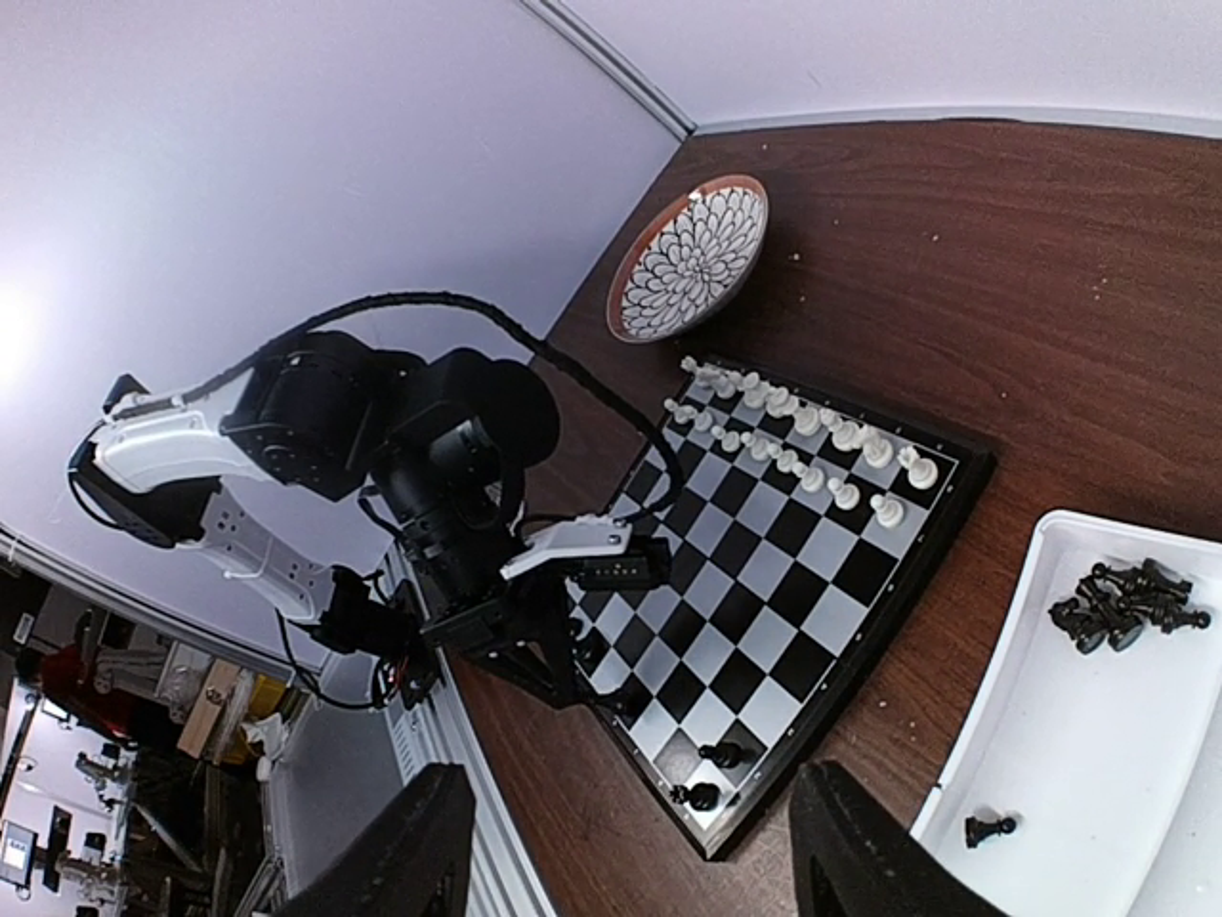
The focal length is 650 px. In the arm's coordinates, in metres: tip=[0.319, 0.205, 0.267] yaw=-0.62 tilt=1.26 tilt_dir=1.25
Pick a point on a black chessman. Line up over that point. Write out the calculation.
Black chessman: at (978, 830)
Where the gripper would land: (1004, 830)
Gap right in the image ≈ -0.011 m
Gap up in the image ≈ 0.003 m
Image right, in the arm's axes = (cos(yaw), sin(yaw)) = (cos(-0.62), sin(-0.62)) = (0.814, -0.581)
Image up, in the arm's axes = (-sin(yaw), cos(yaw)) = (0.581, 0.814)
Move = gap right · image right + gap up · image up = -0.011 · (0.814, -0.581) + 0.003 · (0.581, 0.814) = (-0.007, 0.009) m
New position = tip + move = (0.319, 0.205) + (-0.007, 0.009) = (0.312, 0.214) m
Distance to move = √((-0.007)² + 0.009²) = 0.011 m
Already lined up (within 0.02 m)? 0.011 < 0.02, so yes
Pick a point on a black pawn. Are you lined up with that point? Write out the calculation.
Black pawn: at (728, 753)
Where the gripper would land: (1004, 830)
Gap right in the image ≈ -0.141 m
Gap up in the image ≈ 0.079 m
Image right, in the arm's axes = (cos(yaw), sin(yaw)) = (cos(-0.62), sin(-0.62)) = (0.814, -0.581)
Image up, in the arm's axes = (-sin(yaw), cos(yaw)) = (0.581, 0.814)
Move = gap right · image right + gap up · image up = -0.141 · (0.814, -0.581) + 0.079 · (0.581, 0.814) = (-0.069, 0.146) m
New position = tip + move = (0.319, 0.205) + (-0.069, 0.146) = (0.250, 0.351) m
Distance to move = √((-0.069)² + 0.146²) = 0.161 m
Lined up (within 0.02 m)? 0.161 ≥ 0.02, so no
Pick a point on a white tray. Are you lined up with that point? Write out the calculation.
White tray: at (1075, 744)
Where the gripper would land: (1004, 830)
Gap right in the image ≈ 0.042 m
Gap up in the image ≈ 0.029 m
Image right, in the arm's axes = (cos(yaw), sin(yaw)) = (cos(-0.62), sin(-0.62)) = (0.814, -0.581)
Image up, in the arm's axes = (-sin(yaw), cos(yaw)) = (0.581, 0.814)
Move = gap right · image right + gap up · image up = 0.042 · (0.814, -0.581) + 0.029 · (0.581, 0.814) = (0.051, -0.001) m
New position = tip + move = (0.319, 0.205) + (0.051, -0.001) = (0.370, 0.204) m
Distance to move = √(0.051² + (-0.001)²) = 0.051 m
Lined up (within 0.02 m)? 0.051 ≥ 0.02, so no
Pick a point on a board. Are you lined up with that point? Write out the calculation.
Board: at (791, 591)
Where the gripper would land: (1004, 830)
Gap right in the image ≈ -0.086 m
Gap up in the image ≈ 0.166 m
Image right, in the arm's axes = (cos(yaw), sin(yaw)) = (cos(-0.62), sin(-0.62)) = (0.814, -0.581)
Image up, in the arm's axes = (-sin(yaw), cos(yaw)) = (0.581, 0.814)
Move = gap right · image right + gap up · image up = -0.086 · (0.814, -0.581) + 0.166 · (0.581, 0.814) = (0.026, 0.185) m
New position = tip + move = (0.319, 0.205) + (0.026, 0.185) = (0.345, 0.390) m
Distance to move = √(0.026² + 0.185²) = 0.187 m
Lined up (within 0.02 m)? 0.187 ≥ 0.02, so no
